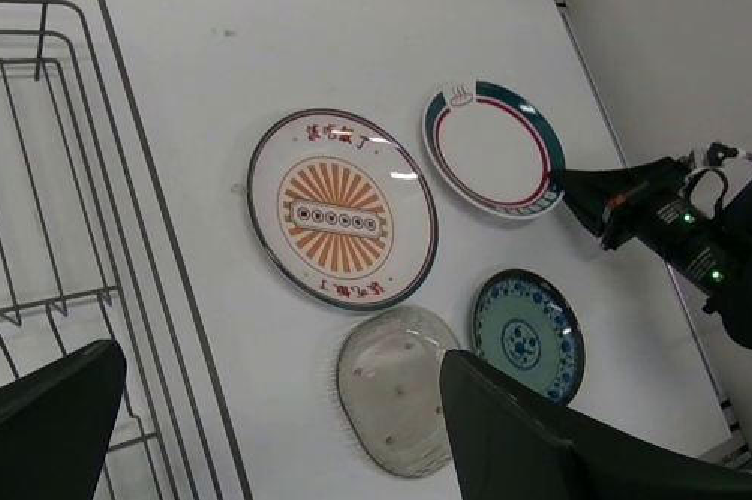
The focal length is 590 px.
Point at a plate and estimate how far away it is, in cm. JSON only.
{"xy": [340, 196], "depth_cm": 55.9}
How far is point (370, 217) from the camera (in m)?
0.569
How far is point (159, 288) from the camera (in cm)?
40.6
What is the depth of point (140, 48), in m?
0.516
